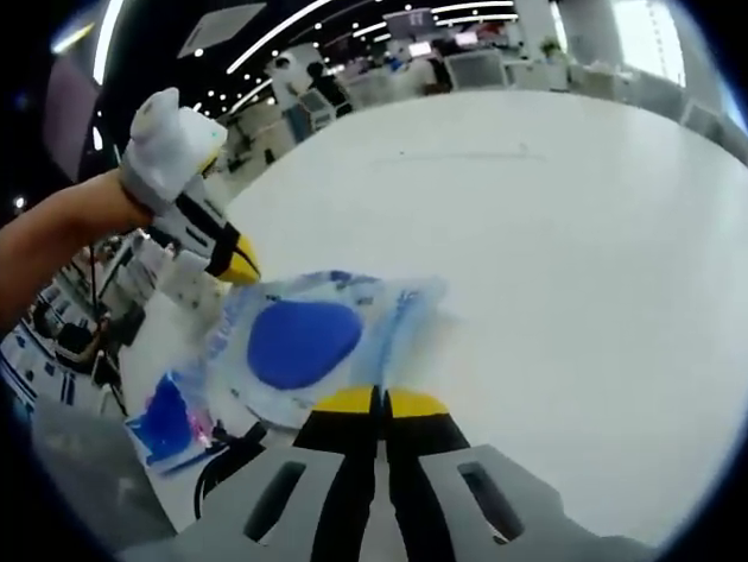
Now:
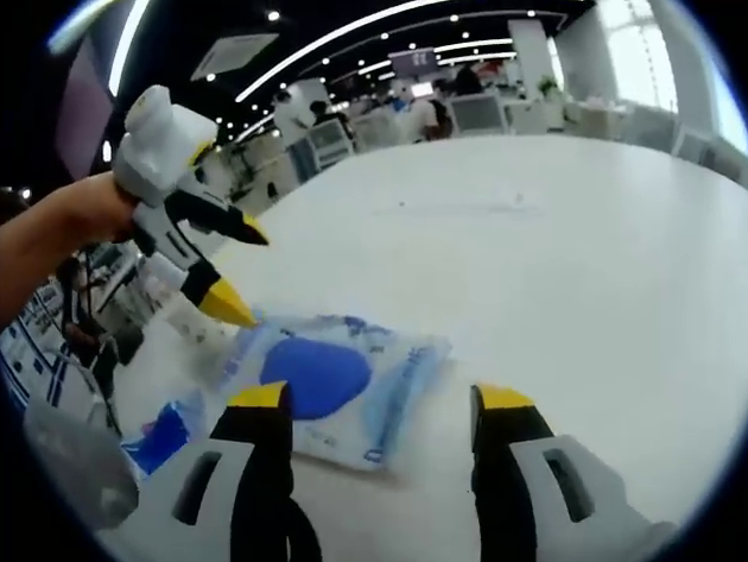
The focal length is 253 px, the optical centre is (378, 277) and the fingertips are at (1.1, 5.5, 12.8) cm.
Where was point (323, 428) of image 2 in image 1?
[314, 396]
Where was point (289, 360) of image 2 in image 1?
[276, 324]
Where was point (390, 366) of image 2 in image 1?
[379, 318]
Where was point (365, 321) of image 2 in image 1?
[350, 273]
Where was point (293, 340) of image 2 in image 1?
[279, 304]
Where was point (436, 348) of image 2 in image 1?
[427, 291]
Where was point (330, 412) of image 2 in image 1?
[322, 376]
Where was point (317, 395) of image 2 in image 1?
[307, 359]
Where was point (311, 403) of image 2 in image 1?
[301, 369]
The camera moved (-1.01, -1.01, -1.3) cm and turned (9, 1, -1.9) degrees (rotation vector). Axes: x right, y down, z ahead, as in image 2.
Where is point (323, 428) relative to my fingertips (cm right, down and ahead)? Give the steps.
In image 1: (314, 396)
Lens distortion: large, but it mostly cancels out here
Without the rotation = (314, 396) rotated by (-9, -1, 1.9) degrees = (298, 447)
Disparity in x = 298 - 323 = -25 px
Pixels from centre = 298 - 378 = -80 px
Depth = (focal length * move right - pixels from centre * move ahead) / disparity = (253 * (-1.01) - (-80) * (-1.3)) / (-25) = (-255.53 - 104) / (-25) = -359.53 / (-25) = 14.4 cm
Right of the camera ~ -3.7 cm
Down from the camera ~ 10.1 cm
From the fingertips = (right, down, depth) - fingertips = (-3.7, 10.1, 14.4) - (1.1, 5.5, 12.8) = (-4.8, 4.6, 1.6) cm
Between the fingers? no
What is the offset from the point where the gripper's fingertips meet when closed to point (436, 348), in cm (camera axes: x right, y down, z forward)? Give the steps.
In image 1: (427, 291)
Lens distortion: too large to triangulate
Estimated depth ~ 16.7 cm
Right of the camera ~ 4.0 cm
Down from the camera ~ 4.9 cm
From the fingertips = (right, down, depth) - fingertips = (4.0, 4.9, 16.7) - (1.1, 5.5, 12.8) = (2.9, -0.6, 3.9) cm
Between the fingers? no
